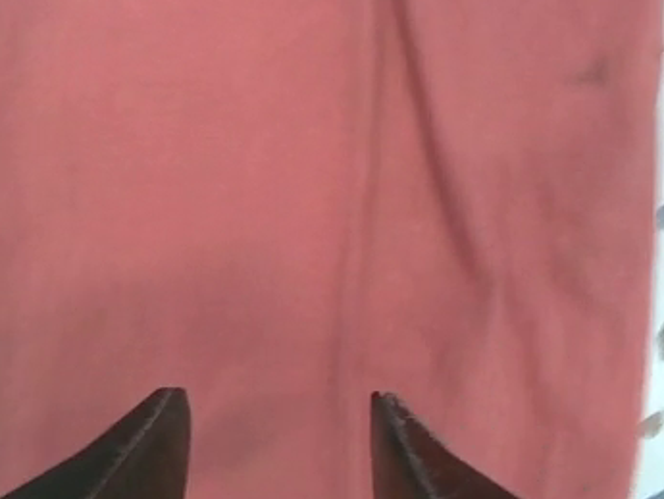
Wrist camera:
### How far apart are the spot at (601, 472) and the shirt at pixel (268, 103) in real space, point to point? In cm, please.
My estimate is 16.3 centimeters.

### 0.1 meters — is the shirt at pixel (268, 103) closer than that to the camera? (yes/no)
No.

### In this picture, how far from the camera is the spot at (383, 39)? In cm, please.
About 22.8 centimeters.

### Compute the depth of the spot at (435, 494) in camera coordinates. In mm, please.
The camera is 91 millimeters from the spot at (435, 494).

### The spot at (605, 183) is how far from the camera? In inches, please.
9.6 inches.

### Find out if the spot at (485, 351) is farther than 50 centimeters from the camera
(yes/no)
No.

